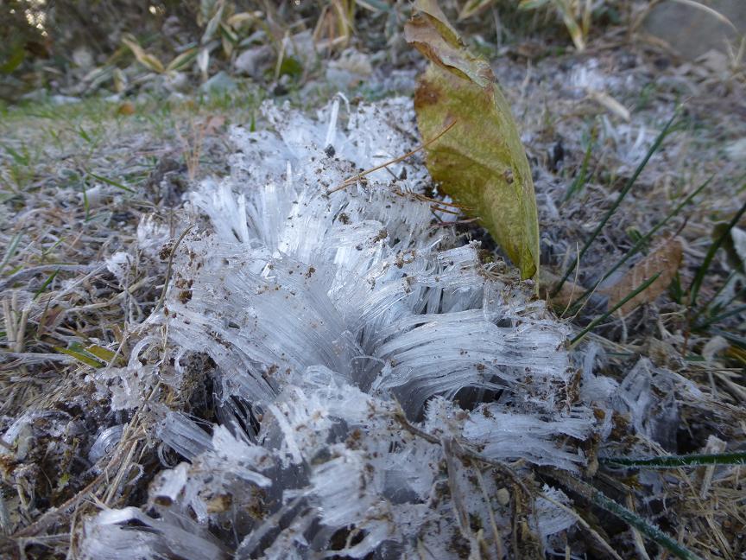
Estimate the true distance between the dried leaf seen at (646, 271) and the blade of grass with frost seen at (617, 201). Use a full sentence. Answer: The distance of the dried leaf seen at (646, 271) from the blade of grass with frost seen at (617, 201) is about 4.1 cm.
Guess how far the blade of grass with frost seen at (617, 201) is from the lens. Use a full sentence. Answer: Judging by eye, the blade of grass with frost seen at (617, 201) is 23.8 cm from the camera.
